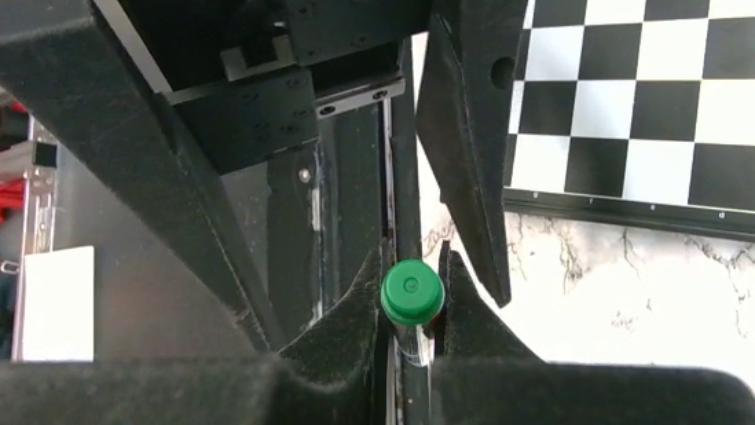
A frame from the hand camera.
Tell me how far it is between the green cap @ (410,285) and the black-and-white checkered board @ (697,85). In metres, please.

Around 0.256 metres.

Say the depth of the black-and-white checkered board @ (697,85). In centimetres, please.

The depth is 30.1 centimetres.

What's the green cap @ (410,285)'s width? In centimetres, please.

Maybe 1.2 centimetres.

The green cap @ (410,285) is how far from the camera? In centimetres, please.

Maybe 10.9 centimetres.

